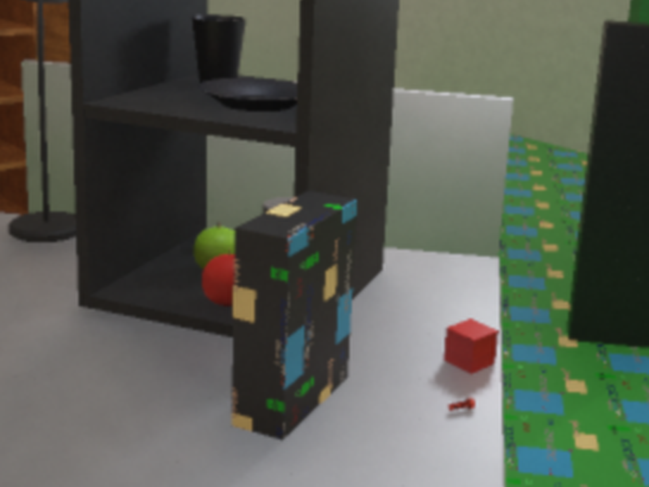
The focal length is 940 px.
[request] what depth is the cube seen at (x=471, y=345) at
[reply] roughly 3.7 ft
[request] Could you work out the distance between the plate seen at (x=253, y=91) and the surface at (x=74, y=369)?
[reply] roughly 1.4 ft
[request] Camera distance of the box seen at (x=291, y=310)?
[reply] roughly 3.1 ft
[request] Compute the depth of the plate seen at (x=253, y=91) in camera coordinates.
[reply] roughly 4.2 ft
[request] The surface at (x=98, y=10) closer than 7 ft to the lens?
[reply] yes
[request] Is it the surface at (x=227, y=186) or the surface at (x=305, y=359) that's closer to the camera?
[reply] the surface at (x=305, y=359)
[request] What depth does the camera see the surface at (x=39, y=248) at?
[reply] roughly 4.8 ft
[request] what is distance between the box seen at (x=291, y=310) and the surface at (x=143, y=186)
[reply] roughly 1.6 ft
